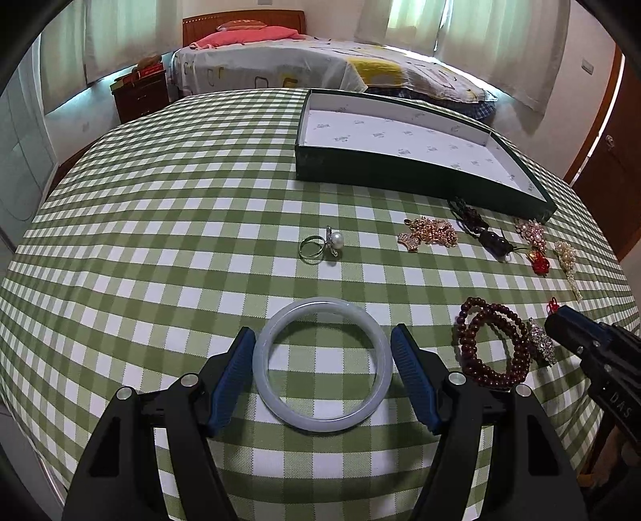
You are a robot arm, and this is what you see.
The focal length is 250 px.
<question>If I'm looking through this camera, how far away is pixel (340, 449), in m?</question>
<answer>approximately 0.096 m</answer>
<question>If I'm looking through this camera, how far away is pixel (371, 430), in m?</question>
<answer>approximately 0.103 m</answer>
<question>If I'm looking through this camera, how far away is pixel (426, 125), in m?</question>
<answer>approximately 0.331 m</answer>
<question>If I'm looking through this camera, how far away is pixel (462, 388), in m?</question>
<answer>approximately 0.066 m</answer>
